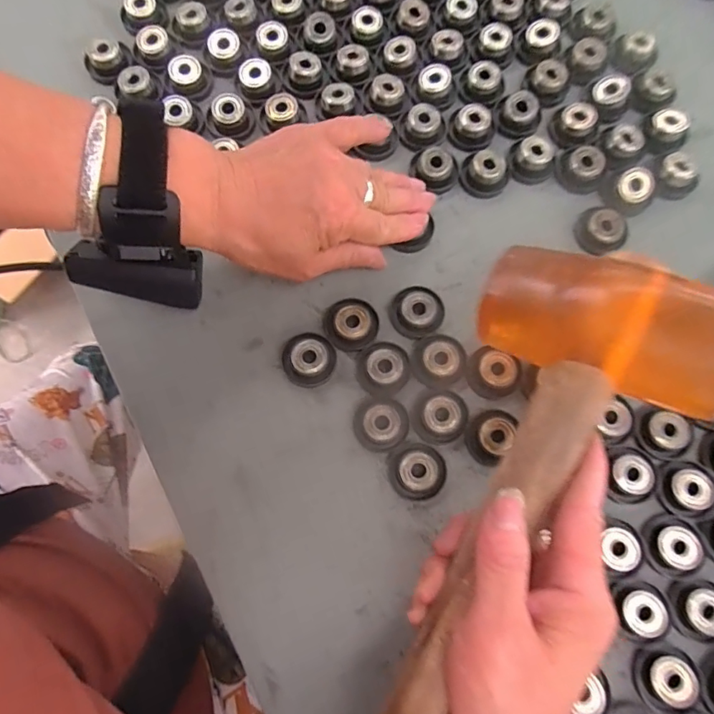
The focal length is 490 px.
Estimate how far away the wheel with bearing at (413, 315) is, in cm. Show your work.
Opposite edges: (388, 312), (444, 312)
Real size ≈ 3.5 cm
Size in pixels = 444 − 388 = 56 px
Distance from the camera = focal length × real size ÷ size in pixels = 490 × 3.5 ÷ 56 = 30.6 cm
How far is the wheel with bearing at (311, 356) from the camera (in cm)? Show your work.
Opposite edges: (281, 360), (336, 360)
Real size ≈ 3.3 cm
Size in pixels = 336 − 281 = 55 px
Distance from the camera = focal length × real size ÷ size in pixels = 490 × 3.3 ÷ 55 = 29.4 cm
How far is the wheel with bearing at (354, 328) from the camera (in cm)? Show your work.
Opposite edges: (323, 325), (379, 325)
Real size ≈ 3.4 cm
Size in pixels = 379 − 323 = 56 px
Distance from the camera = focal length × real size ÷ size in pixels = 490 × 3.4 ÷ 56 = 29.8 cm
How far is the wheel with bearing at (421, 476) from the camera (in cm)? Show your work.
Opposite edges: (388, 472), (447, 472)
Real size ≈ 3.3 cm
Size in pixels = 447 − 388 = 59 px
Distance from the camera = focal length × real size ÷ size in pixels = 490 × 3.3 ÷ 59 = 27.4 cm
